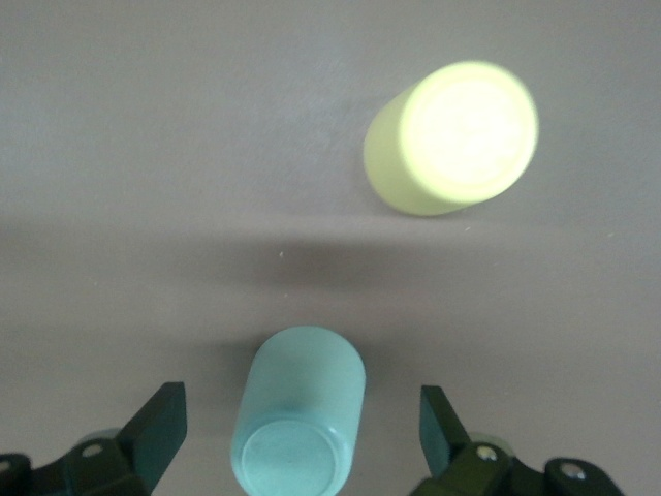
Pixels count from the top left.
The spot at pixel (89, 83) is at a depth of 23.9cm.
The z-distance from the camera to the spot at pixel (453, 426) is 11.9cm.
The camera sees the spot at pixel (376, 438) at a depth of 26.6cm.
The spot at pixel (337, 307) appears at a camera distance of 25.4cm.
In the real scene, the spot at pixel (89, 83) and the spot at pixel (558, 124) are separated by 28.2cm, point to point.
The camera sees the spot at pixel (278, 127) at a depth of 24.0cm.
